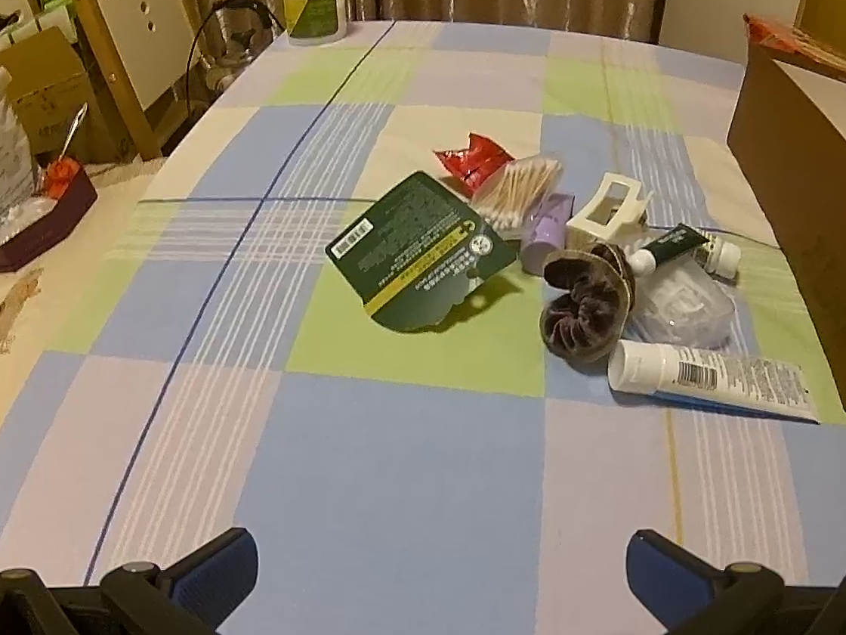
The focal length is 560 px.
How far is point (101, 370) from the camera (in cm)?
31.2
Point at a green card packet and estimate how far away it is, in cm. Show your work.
Pixel: (417, 252)
Endpoints: (361, 299), (471, 209)
Apparent size = sqrt((471 - 361)^2 + (299 - 209)^2) = 142 px
True size: about 8.8 cm
Depth = focal length * true size / apparent size = 560 * 8.8 / 142 = 34.7 cm
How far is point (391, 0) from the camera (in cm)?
130.1
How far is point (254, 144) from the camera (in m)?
0.466
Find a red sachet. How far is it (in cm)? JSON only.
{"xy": [484, 156], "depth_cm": 40.2}
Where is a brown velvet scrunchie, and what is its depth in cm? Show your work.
Pixel: (585, 320)
Endpoints: (583, 361), (590, 248)
Apparent size = sqrt((590 - 583)^2 + (361 - 248)^2) = 113 px
True size: about 6.1 cm
Depth = focal length * true size / apparent size = 560 * 6.1 / 113 = 30.2 cm
